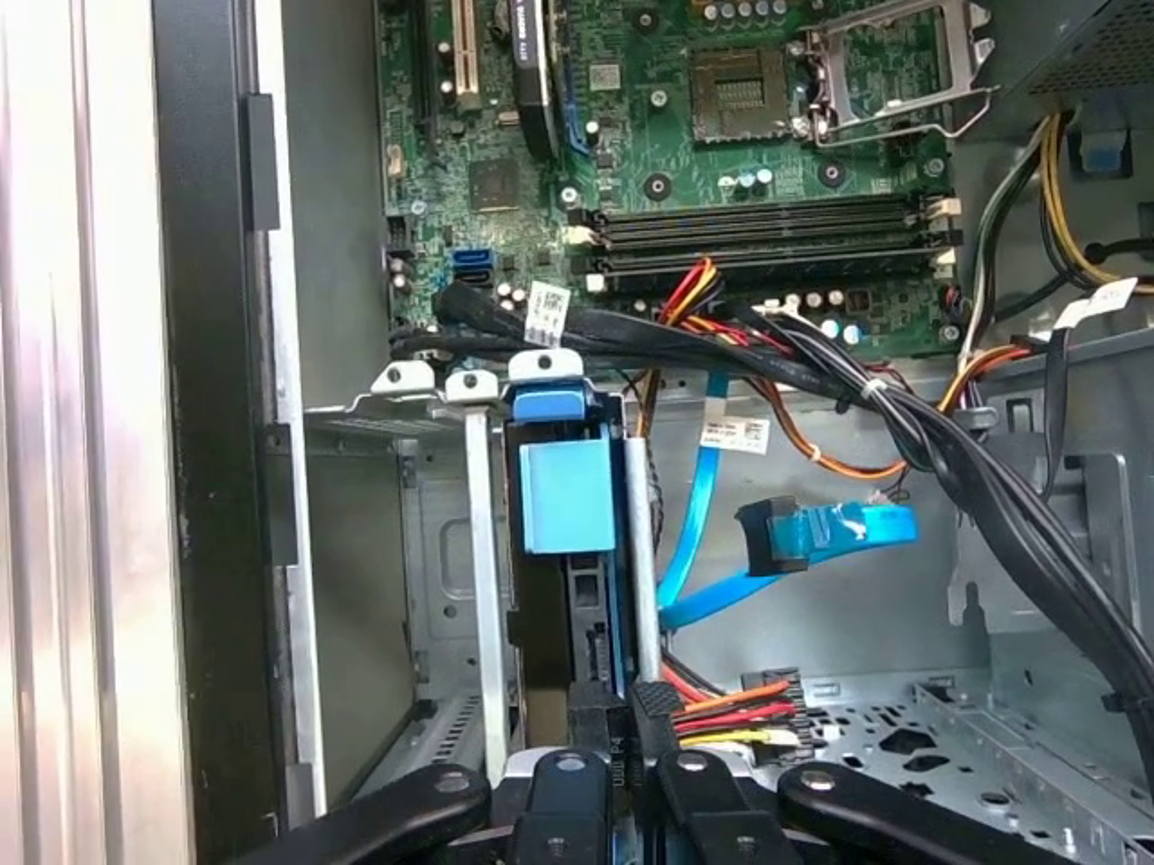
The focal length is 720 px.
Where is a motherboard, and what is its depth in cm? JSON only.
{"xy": [583, 145], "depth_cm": 30.6}
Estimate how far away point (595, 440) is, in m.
0.170
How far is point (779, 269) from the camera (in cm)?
28.4
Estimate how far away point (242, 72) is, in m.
0.161
